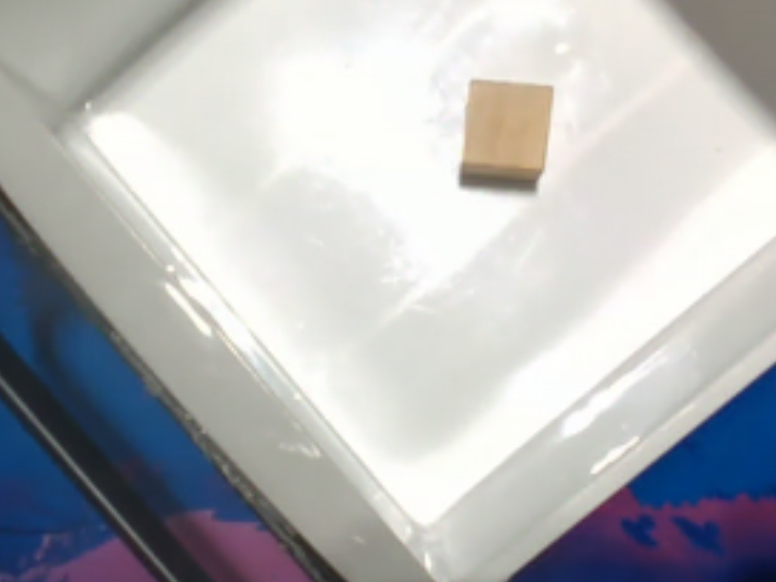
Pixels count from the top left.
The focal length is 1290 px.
Operator: I need the width of the small wooden cube.
Robot: 18 millimetres.
